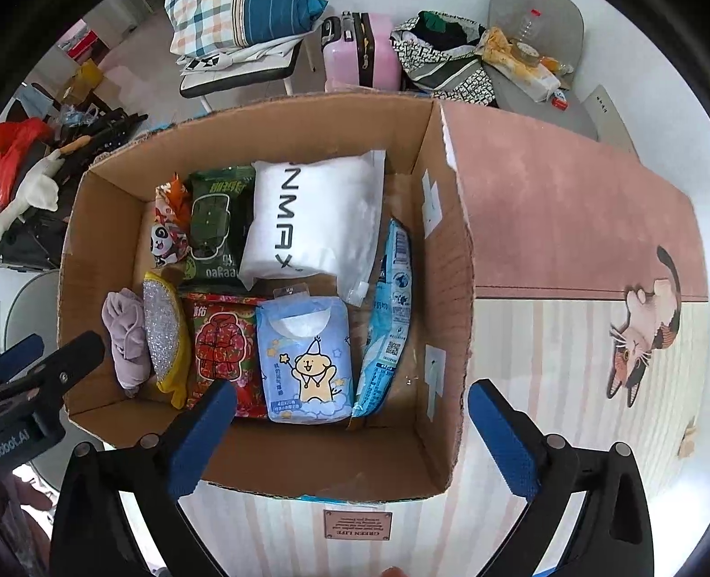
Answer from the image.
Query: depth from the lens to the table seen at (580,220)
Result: Close to 25.1 cm.
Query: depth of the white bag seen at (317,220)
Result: Close to 19.0 cm.
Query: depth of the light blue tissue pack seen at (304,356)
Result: Close to 20.8 cm.
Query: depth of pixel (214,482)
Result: Close to 12.1 cm.
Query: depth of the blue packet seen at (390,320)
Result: Close to 21.5 cm.
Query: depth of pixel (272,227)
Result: Close to 19.2 cm.
